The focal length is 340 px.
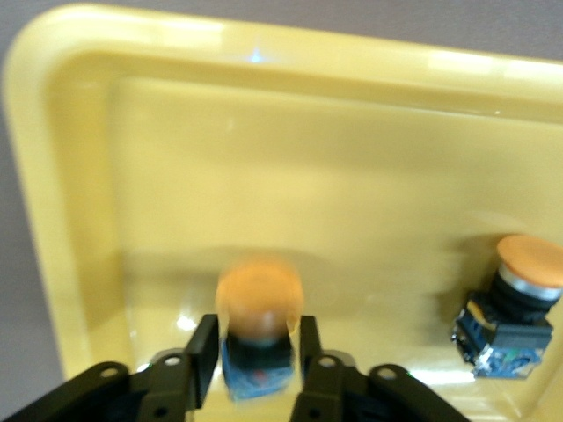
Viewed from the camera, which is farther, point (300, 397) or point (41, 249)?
point (41, 249)

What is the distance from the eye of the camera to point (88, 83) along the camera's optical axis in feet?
0.439

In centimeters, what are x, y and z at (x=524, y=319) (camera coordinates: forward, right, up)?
(17.8, 12.8, -5.7)

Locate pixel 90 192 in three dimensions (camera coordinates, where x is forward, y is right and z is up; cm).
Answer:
(15.4, -8.8, 0.9)

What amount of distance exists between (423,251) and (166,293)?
14.7 centimetres

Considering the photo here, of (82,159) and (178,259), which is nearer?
(82,159)

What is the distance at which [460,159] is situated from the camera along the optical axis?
0.169m

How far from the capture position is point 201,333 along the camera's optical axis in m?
0.139

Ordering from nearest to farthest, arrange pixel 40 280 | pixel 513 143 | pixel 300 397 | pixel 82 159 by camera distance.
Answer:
1. pixel 300 397
2. pixel 82 159
3. pixel 513 143
4. pixel 40 280

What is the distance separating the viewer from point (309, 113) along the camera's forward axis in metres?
0.157

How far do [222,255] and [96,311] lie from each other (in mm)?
71

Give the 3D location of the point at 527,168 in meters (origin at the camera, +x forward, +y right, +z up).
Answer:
(0.172, 0.124, 0.022)

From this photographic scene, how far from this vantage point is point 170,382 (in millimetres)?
106

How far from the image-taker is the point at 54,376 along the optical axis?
217mm

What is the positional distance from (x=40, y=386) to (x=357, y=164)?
244 mm

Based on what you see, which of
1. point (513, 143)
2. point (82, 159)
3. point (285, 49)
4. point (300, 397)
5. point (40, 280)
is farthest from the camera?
point (40, 280)

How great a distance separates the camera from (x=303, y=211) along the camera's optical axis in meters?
0.177

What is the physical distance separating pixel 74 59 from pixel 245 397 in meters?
0.164

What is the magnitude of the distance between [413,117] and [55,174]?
0.517ft

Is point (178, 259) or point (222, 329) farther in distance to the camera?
point (178, 259)

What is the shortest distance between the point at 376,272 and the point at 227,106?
121mm

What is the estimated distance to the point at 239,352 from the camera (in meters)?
0.161

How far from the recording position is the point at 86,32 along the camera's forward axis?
0.116 m
